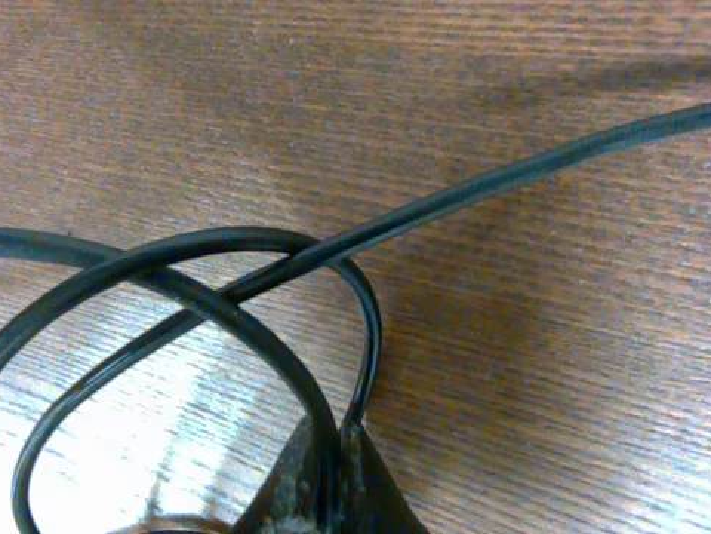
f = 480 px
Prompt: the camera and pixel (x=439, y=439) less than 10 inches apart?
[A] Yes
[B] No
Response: [A] Yes

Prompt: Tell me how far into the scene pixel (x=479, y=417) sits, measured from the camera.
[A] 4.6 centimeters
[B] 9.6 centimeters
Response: [B] 9.6 centimeters

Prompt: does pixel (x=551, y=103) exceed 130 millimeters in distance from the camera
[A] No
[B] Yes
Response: [A] No

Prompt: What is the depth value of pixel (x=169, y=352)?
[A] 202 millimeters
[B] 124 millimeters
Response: [B] 124 millimeters

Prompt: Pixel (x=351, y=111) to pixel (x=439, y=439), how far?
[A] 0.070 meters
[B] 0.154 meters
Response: [A] 0.070 meters

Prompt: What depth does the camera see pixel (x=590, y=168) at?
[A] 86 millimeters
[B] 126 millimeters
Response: [A] 86 millimeters

